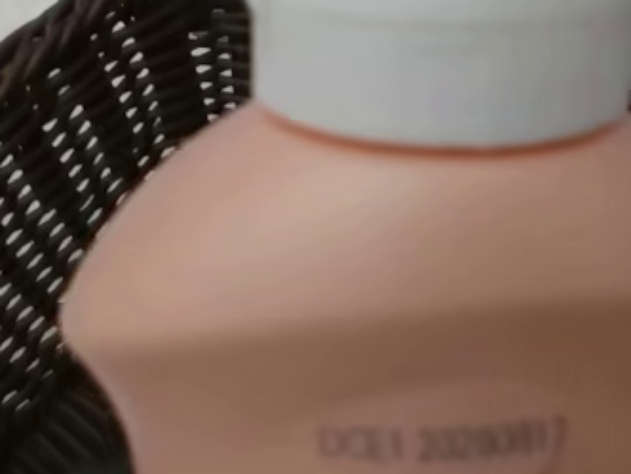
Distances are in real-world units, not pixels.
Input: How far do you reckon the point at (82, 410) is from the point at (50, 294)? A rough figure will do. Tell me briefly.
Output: It's about 41 mm.
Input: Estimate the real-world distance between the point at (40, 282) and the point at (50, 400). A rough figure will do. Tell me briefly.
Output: It comes to 41 mm.
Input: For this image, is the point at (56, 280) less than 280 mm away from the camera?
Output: no
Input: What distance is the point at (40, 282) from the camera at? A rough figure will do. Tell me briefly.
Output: The camera is 388 mm from the point at (40, 282).
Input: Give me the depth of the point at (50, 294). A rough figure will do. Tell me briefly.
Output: The depth is 392 mm.
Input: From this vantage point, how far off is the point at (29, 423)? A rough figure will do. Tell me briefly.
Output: Roughly 391 mm from the viewpoint.
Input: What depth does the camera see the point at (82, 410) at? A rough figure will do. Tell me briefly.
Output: Estimated at 395 mm.
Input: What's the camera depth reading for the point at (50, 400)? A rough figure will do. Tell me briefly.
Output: The point at (50, 400) sits about 396 mm away.
